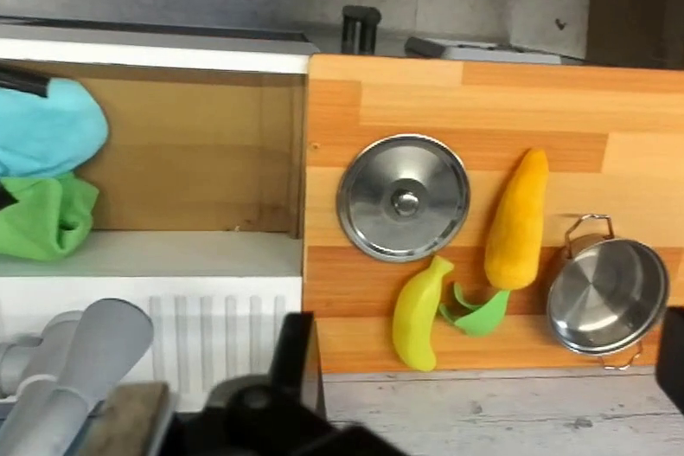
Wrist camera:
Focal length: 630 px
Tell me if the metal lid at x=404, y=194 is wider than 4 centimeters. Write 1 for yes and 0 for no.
1
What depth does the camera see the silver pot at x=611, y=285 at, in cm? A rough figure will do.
49 centimeters
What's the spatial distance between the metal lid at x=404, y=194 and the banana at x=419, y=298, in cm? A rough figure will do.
8 centimeters
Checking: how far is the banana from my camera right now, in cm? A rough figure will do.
48 centimeters
